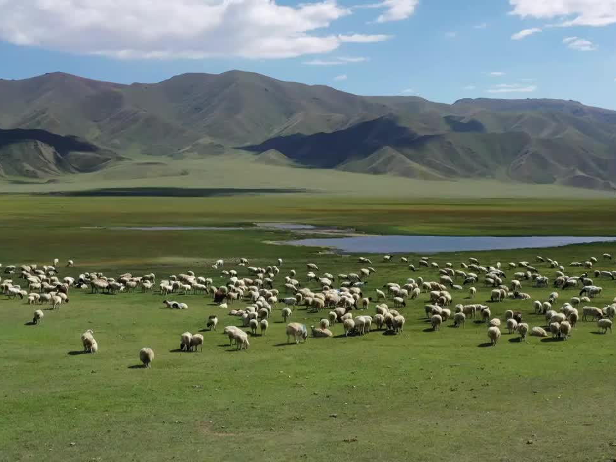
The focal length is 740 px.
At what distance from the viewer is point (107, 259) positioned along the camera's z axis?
179ft

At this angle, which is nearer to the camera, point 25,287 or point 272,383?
point 272,383

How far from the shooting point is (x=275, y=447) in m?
15.3

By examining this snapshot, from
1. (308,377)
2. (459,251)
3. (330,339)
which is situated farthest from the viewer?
(459,251)

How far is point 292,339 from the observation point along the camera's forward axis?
2639 centimetres

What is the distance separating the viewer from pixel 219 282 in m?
43.2

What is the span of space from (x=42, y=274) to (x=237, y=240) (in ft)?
92.2

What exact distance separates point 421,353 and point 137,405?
9.77 m

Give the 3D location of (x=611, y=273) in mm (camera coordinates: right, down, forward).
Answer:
(17686, 2450, 43899)

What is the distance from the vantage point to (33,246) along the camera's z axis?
2491 inches

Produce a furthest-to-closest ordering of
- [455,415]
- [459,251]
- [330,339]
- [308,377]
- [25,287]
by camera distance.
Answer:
1. [459,251]
2. [25,287]
3. [330,339]
4. [308,377]
5. [455,415]

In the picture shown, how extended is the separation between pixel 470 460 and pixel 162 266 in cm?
3816

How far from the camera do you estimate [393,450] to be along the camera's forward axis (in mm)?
15067

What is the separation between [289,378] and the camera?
20.9m

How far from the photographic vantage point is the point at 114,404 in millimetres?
18238

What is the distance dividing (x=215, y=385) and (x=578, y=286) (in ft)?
84.9

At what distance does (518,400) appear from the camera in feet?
61.1

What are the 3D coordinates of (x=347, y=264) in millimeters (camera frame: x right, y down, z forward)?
(2757, 2317, 52232)

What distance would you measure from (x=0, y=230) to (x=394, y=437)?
234 feet

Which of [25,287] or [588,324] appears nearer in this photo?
[588,324]

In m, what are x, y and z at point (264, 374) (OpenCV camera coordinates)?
(-1.25, 4.13, 21.38)

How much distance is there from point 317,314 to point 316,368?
9835 mm

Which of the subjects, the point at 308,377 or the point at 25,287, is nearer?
the point at 308,377
